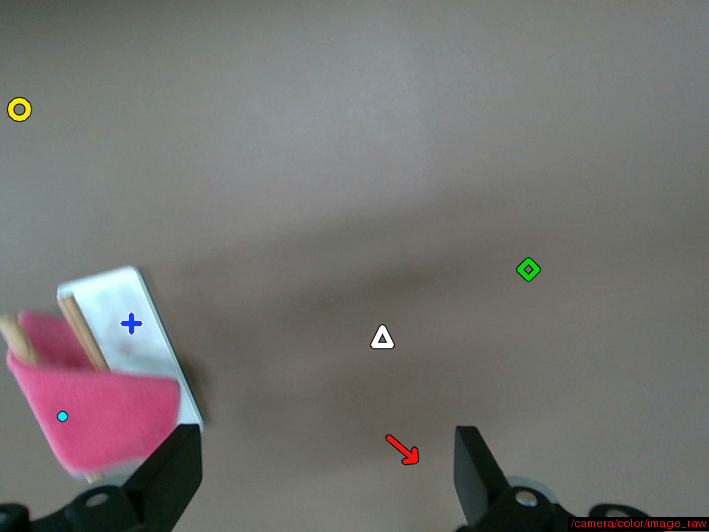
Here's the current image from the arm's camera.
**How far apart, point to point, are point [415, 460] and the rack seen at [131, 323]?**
In the real scene, point [415, 460] and the rack seen at [131, 323] are separated by 17.0 inches, point to point.

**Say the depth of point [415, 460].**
The distance from the camera to point [415, 460] is 24.1 inches.

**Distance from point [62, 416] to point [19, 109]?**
The distance of point [19, 109] from point [62, 416] is about 13.5 inches.

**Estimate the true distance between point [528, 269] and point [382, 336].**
Between point [528, 269] and point [382, 336], the distance is 8.0 inches.

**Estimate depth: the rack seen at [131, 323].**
The rack seen at [131, 323] is at a depth of 21.6 inches.

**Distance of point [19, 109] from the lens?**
Relative to the camera, point [19, 109] sits at a depth of 18.9 inches.

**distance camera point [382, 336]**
The range from the camera to point [382, 336] is 22.1 inches.

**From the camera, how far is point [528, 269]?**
From the lens, point [528, 269] is about 21.2 inches away.

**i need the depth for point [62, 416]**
Along the camera's viewing axis, point [62, 416] is 17.1 inches out.

